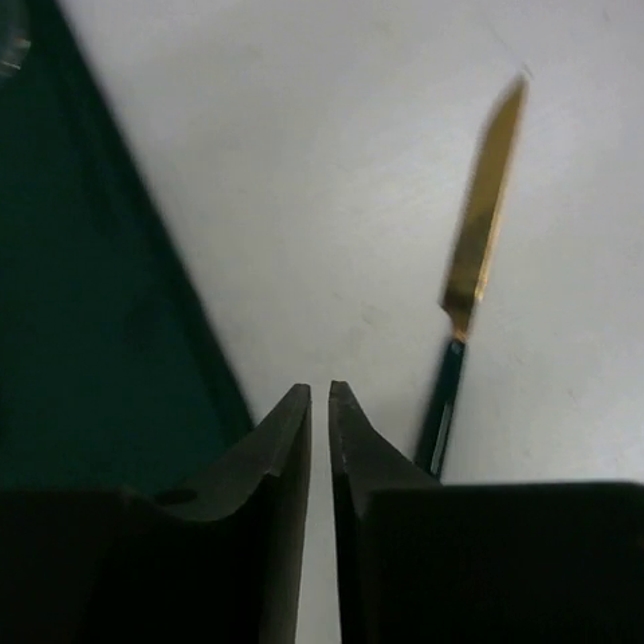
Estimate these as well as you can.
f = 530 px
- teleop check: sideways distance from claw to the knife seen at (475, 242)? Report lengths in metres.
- 0.07m right
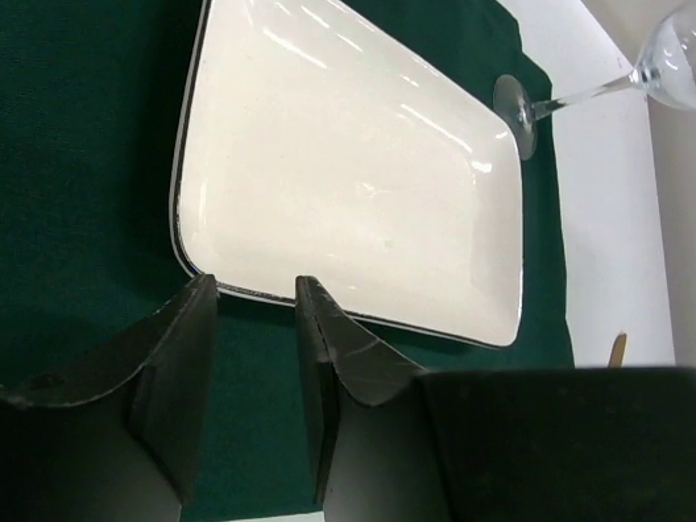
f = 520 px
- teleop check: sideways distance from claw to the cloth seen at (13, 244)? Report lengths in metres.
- 0.08m left
